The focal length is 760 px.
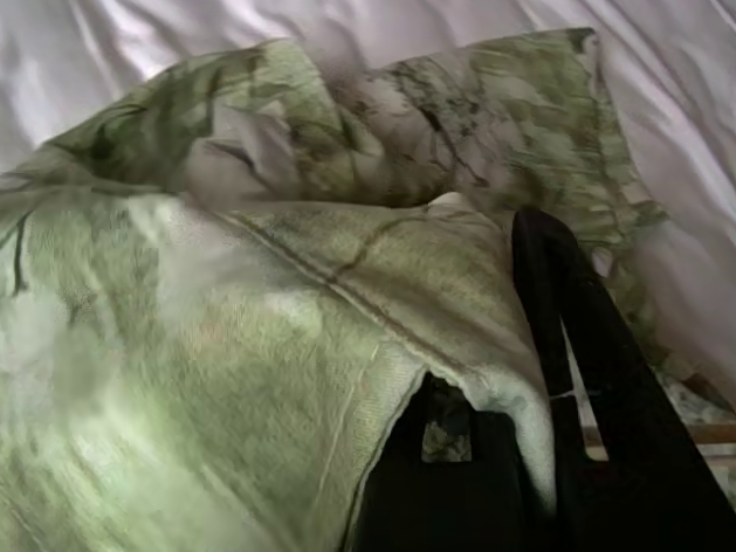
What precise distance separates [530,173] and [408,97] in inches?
3.63

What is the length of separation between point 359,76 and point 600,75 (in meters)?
0.170

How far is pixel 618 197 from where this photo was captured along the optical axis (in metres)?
0.463

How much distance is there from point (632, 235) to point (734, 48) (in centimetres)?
21.5

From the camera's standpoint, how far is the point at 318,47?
43.3 centimetres

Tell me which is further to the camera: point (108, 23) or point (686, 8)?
point (686, 8)

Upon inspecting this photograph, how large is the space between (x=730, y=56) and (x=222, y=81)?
39.5cm

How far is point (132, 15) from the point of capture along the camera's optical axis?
0.405m

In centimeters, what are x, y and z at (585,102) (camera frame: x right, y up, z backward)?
(14.0, 11.2, -47.5)

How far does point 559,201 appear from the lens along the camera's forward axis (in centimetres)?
44.3

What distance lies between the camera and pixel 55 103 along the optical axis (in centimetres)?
37.4

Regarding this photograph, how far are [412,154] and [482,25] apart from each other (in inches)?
5.25

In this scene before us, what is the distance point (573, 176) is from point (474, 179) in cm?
7.4

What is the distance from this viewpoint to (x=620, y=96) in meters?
0.488

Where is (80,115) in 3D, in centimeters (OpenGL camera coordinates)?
(-13.8, 7.8, -37.6)

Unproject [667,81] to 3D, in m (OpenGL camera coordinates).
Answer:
(0.210, 0.136, -0.512)

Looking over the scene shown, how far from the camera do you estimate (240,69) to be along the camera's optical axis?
14.34 inches

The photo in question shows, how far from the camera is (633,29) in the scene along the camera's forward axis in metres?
0.518

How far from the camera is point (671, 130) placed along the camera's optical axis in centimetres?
49.5
